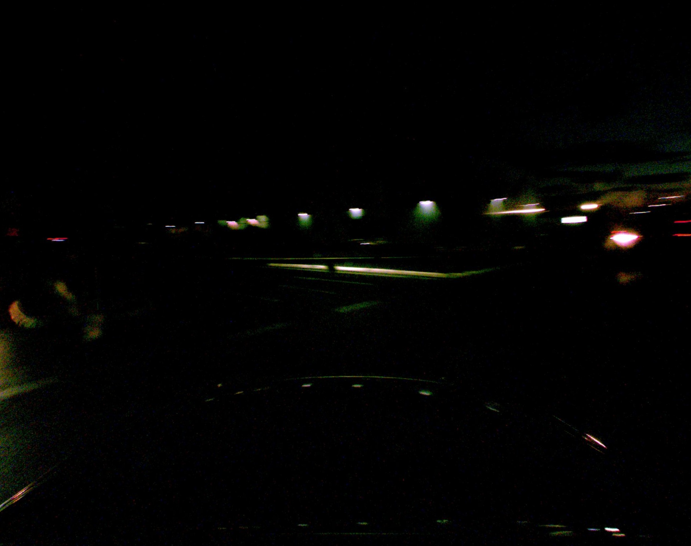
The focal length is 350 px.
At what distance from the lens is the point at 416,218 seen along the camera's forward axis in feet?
150

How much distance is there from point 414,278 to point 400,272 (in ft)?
5.39

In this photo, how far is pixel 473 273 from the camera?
45.7 feet

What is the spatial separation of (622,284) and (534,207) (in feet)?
196

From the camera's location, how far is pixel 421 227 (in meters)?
45.5

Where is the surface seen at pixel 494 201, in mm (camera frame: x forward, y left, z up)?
(43692, -19074, 9052)

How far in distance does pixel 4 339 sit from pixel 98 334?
1843mm

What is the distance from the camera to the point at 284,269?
18356 mm

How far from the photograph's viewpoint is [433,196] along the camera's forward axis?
144 feet

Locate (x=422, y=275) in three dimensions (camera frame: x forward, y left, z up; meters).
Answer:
(13.85, -3.15, -0.05)

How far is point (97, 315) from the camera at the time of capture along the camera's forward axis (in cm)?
810

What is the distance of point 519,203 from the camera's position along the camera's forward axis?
53.8 meters

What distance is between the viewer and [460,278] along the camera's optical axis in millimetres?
12629

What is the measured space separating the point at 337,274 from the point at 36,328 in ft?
33.0

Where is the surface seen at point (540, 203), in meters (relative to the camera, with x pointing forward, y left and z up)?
(65.49, -37.20, 13.23)

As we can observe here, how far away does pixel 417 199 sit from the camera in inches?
1775

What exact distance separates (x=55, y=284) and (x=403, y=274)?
1645cm
